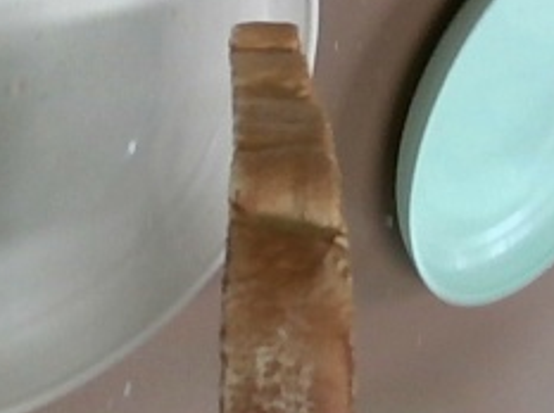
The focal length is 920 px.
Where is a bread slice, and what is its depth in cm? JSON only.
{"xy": [286, 335], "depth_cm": 11.9}
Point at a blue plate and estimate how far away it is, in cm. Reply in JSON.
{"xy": [538, 93], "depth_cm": 46.3}
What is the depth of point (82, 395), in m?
0.332
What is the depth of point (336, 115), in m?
0.367
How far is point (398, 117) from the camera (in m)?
0.397
